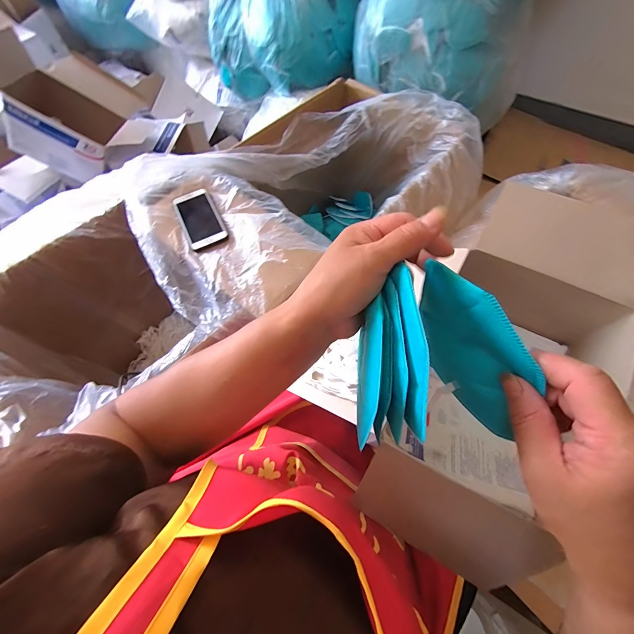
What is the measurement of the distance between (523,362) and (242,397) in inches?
8.18

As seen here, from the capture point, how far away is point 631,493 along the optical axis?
148mm

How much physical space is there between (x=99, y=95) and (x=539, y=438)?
178.8 cm

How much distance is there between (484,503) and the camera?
0.926 ft

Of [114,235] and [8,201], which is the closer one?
[114,235]

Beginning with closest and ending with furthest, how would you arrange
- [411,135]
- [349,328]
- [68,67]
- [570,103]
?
[349,328]
[411,135]
[68,67]
[570,103]

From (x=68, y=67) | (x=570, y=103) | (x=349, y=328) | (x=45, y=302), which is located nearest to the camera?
(x=349, y=328)

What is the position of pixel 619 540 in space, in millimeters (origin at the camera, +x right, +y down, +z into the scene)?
(151, 111, 153)

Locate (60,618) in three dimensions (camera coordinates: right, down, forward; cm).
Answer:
(-10.8, 12.6, 12.8)

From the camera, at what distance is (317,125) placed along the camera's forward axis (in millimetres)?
879

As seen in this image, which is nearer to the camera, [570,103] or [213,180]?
[213,180]

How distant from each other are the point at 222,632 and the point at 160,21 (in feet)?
6.342

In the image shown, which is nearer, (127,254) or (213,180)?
(213,180)

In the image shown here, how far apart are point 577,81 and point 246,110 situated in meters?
1.454

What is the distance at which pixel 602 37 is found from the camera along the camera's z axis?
1201 millimetres

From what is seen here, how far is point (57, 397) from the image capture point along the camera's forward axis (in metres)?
0.539

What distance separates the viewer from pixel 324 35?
1.103 metres

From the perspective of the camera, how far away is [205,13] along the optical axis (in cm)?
126.2

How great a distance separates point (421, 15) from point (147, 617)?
1313 mm

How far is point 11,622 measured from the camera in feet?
0.392

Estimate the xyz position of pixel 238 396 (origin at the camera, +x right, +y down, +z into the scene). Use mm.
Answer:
(-66, 67, 257)

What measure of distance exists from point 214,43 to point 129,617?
64.91 inches

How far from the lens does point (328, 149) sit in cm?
85.3
